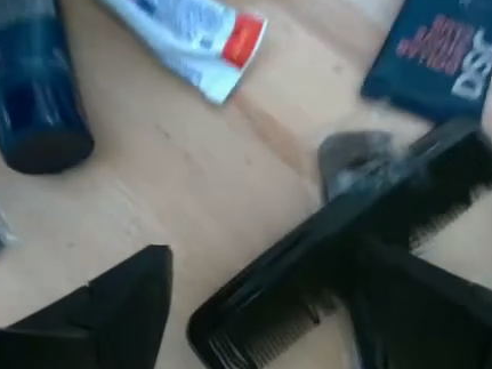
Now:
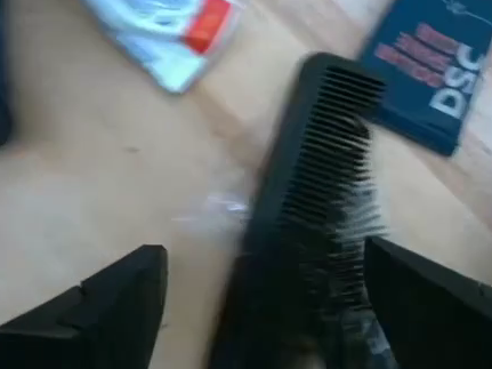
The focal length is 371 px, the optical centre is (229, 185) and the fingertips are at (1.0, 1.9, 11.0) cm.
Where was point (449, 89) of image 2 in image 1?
[468, 73]
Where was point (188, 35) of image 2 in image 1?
[229, 54]
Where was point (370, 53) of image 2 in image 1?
[392, 49]
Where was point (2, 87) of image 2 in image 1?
[79, 115]
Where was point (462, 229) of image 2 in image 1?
out of view
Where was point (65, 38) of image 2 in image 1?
[121, 67]
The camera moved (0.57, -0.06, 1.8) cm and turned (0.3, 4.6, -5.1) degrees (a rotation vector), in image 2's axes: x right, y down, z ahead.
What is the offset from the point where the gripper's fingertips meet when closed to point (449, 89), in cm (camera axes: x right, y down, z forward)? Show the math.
In image 1: (468, 73)
Lens distortion: small, but there's too little parallax to triangulate reliably
Depth by eye ≈ 11.8 cm
Right of the camera = (x - centre x) · depth / focal length = (449 - 229) · 11.8 / 371 = 7.0 cm
Down from the camera = (y - centre y) · depth / focal length = (89 - 185) · 11.8 / 371 = -3.1 cm
Offset = (right, down, depth) - fingertips = (7.0, -3.1, 11.8) - (1.0, 1.9, 11.0) = (6.0, -5.0, 0.8) cm
Between the fingers? no
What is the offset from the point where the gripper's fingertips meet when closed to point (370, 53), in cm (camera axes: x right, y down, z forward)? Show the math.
In image 1: (392, 49)
Lens distortion: small
With the camera's turn undone = (392, 49) rotated by (-0.3, -4.6, 5.1) degrees = (368, 69)
Disparity in y = 69 - 53 = 16 px
Pixels from centre = 69 - 185 = -116 px
Depth = (focal length · move down - pixels from centre · move ahead) / disparity = (371 · (-0.06) - (-116) · 1.8) / 16 = (-22.26 - (-208.8)) / 16 = 186.54 / 16 = 11.7 cm
Right of the camera = (x - centre x) · depth / focal length = (370 - 229) · 11.7 / 371 = 4.4 cm
Down from the camera = (y - centre y) · depth / focal length = (53 - 185) · 11.7 / 371 = -4.2 cm
Offset = (right, down, depth) - fingertips = (4.4, -4.2, 11.7) - (1.0, 1.9, 11.0) = (3.4, -6.1, 0.7) cm
Between the fingers? no
